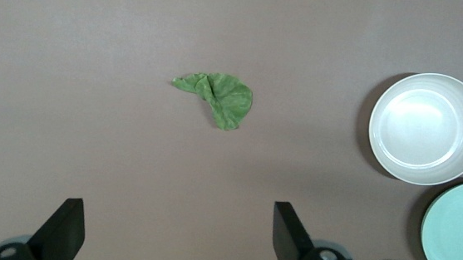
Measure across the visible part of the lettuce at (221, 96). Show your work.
True size ≈ 12.0 cm
Edges: (196, 73), (244, 117)
Size in pixels = √((244 - 196)² + (117 - 73)²) = 65 px
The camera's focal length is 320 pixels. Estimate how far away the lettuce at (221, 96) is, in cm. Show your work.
Distance = focal length · true size / size in pixels = 320 · 12.0 / 65 = 59.1 cm
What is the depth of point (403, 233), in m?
0.594
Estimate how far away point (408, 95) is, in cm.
57.5
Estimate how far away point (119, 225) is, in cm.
62.4
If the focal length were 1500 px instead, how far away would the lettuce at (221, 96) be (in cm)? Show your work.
Distance = focal length · true size / size in pixels = 1500 · 12.0 / 65 = 276.9 cm
